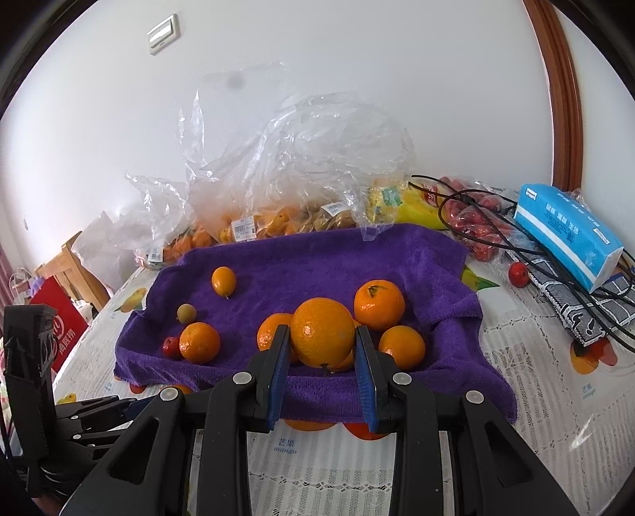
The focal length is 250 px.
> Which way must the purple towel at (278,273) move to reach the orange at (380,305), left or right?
right
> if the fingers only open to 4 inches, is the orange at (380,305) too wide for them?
No
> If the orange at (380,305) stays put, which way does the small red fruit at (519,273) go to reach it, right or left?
left
